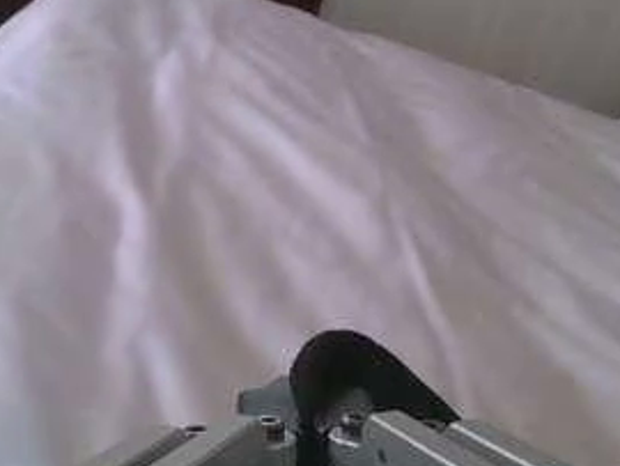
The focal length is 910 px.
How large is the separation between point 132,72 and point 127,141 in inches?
8.44

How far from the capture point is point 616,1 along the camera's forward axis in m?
3.479

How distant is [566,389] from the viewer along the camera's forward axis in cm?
59.1

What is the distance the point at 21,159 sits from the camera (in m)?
0.617

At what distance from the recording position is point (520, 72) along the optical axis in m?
3.561

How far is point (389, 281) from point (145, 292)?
18.5 cm

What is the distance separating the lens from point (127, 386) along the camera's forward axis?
0.432 m

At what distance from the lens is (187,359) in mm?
470

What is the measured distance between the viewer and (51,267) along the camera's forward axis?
49.6 centimetres

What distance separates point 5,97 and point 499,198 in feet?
1.554

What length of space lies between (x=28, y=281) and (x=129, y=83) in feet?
1.395

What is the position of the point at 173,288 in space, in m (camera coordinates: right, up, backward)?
(-0.081, -0.032, -0.528)

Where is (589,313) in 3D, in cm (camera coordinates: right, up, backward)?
(21.0, -6.1, -70.5)

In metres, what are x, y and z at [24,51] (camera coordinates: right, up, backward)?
(-0.283, 0.179, -0.869)

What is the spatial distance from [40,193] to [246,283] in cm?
14.6

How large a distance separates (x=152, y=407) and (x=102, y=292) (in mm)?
93

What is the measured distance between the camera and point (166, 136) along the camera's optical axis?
766mm

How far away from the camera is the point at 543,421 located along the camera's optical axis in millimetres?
540
